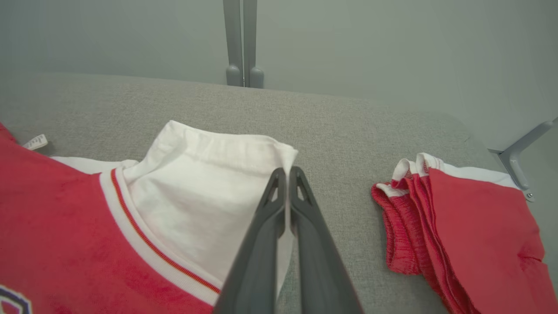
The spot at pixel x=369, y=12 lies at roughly 49cm from the camera.
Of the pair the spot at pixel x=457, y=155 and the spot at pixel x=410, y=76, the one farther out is the spot at pixel x=410, y=76.
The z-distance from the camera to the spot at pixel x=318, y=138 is 29cm.
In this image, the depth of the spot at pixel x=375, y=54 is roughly 57cm.
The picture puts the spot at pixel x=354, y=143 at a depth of 29cm.
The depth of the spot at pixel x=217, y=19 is 51cm.
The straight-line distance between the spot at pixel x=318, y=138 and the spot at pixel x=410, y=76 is 50cm.
